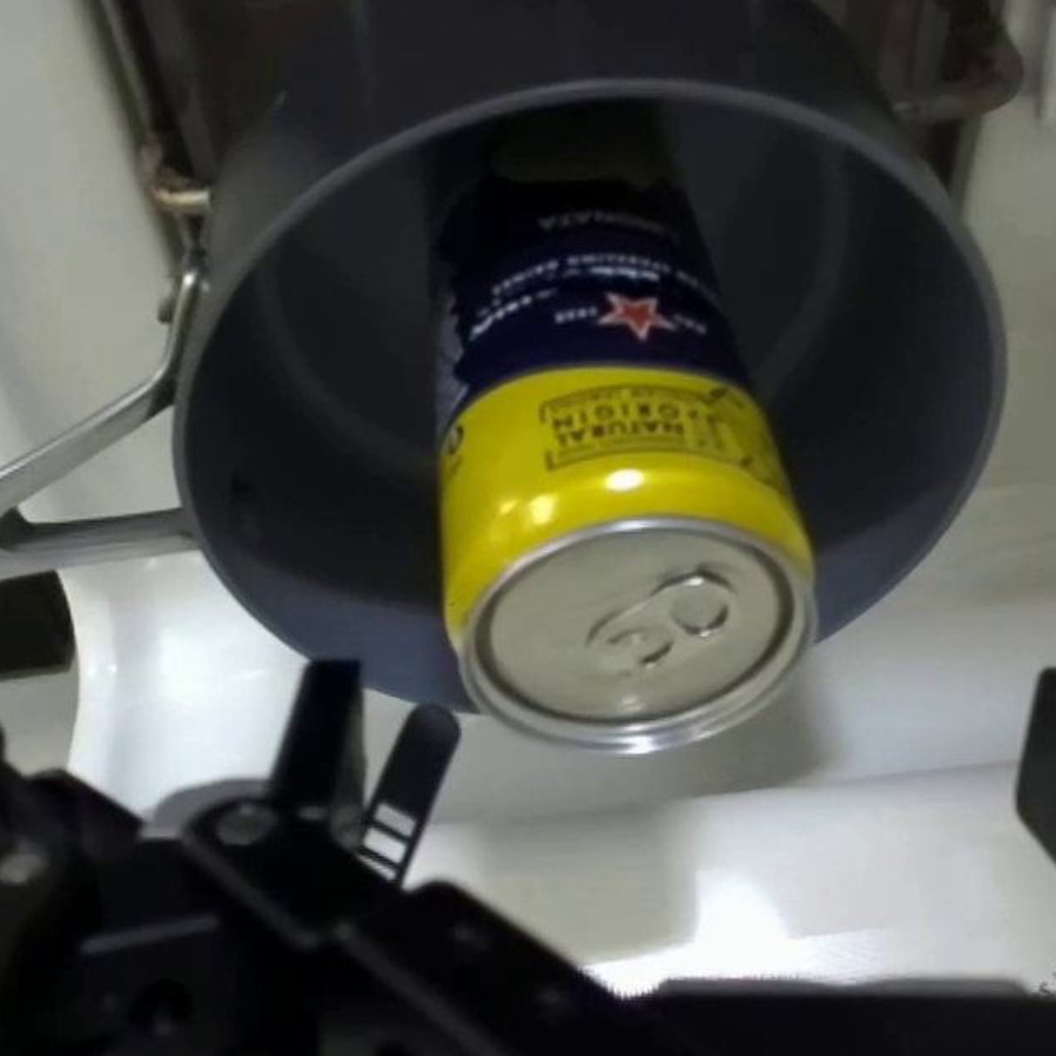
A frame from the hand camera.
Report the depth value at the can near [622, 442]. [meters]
about 0.170 m
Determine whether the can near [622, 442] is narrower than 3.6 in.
yes
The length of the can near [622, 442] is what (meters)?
about 0.101 m
